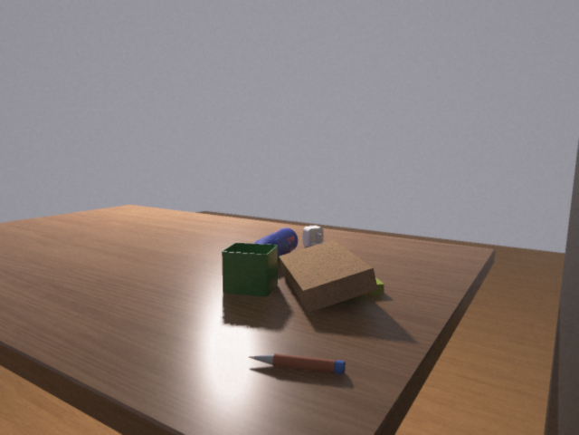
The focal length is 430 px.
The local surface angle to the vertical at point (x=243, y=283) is 0°.
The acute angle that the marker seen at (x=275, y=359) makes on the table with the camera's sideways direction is 12°.
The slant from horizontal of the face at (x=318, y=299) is 90°.
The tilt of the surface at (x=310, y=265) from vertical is 75°.
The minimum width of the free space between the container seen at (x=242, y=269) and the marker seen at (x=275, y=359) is 17.9 cm.
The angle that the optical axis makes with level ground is 10°.
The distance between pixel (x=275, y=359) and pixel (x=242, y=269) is 20.7 cm.
